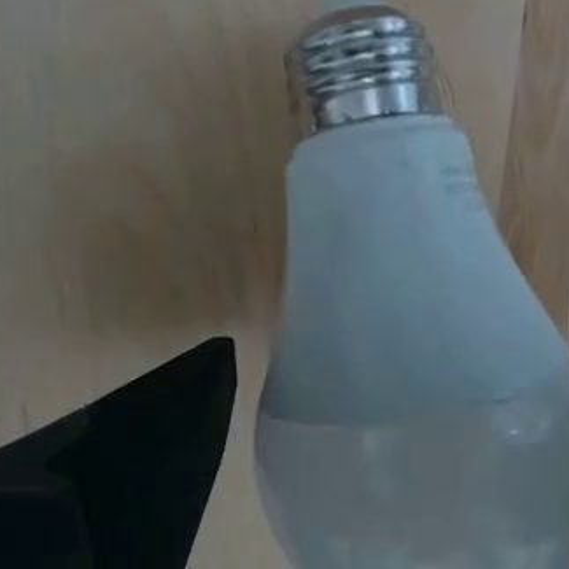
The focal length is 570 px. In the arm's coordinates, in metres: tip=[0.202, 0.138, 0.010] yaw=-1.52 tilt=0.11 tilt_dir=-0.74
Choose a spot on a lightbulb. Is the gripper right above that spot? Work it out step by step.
Lightbulb: at (415, 342)
Spot straight below the gripper: (411, 353)
Gap right in the image: about -0.005 m
Gap up in the image: about 0.015 m
Image right, in the arm's axes = (cos(yaw), sin(yaw)) = (cos(-1.52), sin(-1.52)) = (0.051, -0.999)
Image up, in the arm's axes = (-sin(yaw), cos(yaw)) = (0.999, 0.051)
Move = gap right * image right + gap up * image up = -0.005 * (0.051, -0.999) + 0.015 * (0.999, 0.051) = (0.015, 0.006) m
Target = tip + move = (0.202, 0.138) + (0.015, 0.006) = (0.217, 0.144) m
Length of the move = sqrt(0.015^2 + 0.006^2) = 0.016 m
Lined up (within 0.02 m)? 0.016 < 0.02, so yes
